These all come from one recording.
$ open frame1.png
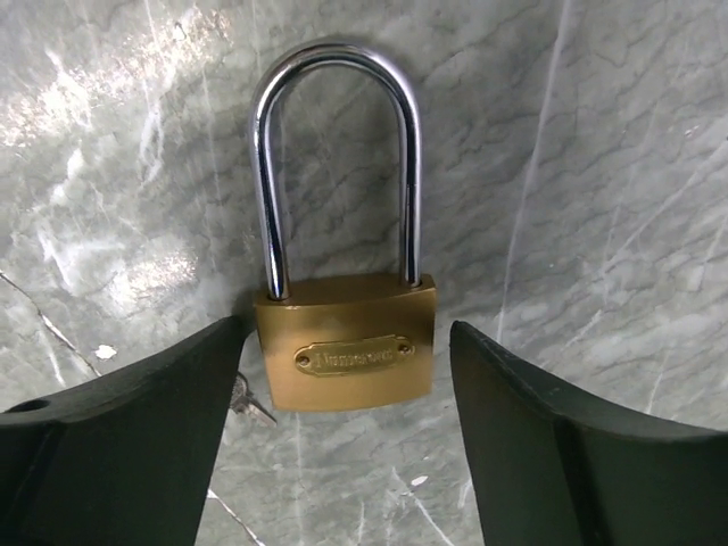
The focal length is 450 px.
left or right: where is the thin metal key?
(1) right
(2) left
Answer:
(2)
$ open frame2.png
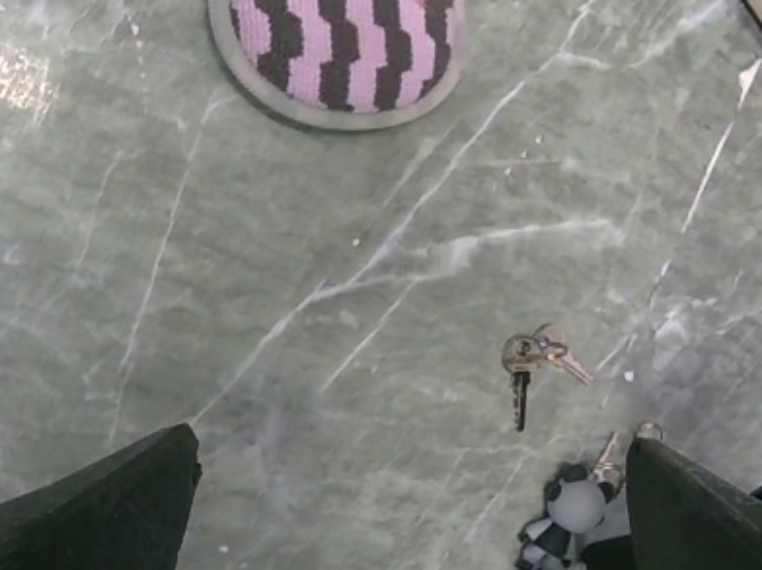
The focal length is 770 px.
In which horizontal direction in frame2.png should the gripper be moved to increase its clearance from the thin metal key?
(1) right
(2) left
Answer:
(2)
